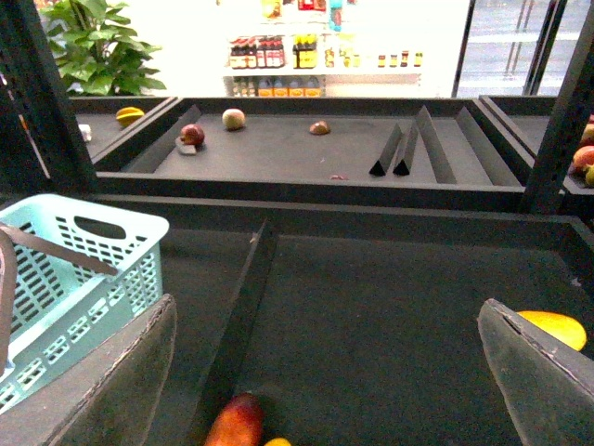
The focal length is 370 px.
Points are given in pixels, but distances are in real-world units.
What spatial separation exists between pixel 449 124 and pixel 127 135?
3.887 feet

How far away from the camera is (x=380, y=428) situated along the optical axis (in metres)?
0.480

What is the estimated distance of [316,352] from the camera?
22.97 inches

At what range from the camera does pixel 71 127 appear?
86.2 cm

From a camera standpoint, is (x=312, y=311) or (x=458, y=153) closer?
(x=312, y=311)

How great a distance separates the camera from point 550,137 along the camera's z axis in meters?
0.691

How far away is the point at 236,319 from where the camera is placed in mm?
579

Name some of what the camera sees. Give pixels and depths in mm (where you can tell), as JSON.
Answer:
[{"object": "red fruit", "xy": [237, 420], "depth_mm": 446}, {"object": "basket", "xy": [83, 270]}]

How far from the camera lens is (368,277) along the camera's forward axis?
2.368 ft

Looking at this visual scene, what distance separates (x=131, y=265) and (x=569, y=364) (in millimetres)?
484

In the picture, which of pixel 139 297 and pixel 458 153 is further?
pixel 458 153

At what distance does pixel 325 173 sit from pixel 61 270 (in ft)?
2.362

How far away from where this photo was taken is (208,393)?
463 millimetres

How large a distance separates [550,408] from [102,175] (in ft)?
3.553

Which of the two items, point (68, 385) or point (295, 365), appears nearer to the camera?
point (68, 385)

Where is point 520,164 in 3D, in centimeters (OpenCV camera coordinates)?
(59.9, -16.8, 98.4)

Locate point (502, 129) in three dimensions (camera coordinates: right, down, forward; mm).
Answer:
(650, -309, 1160)

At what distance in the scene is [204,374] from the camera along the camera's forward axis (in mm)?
475
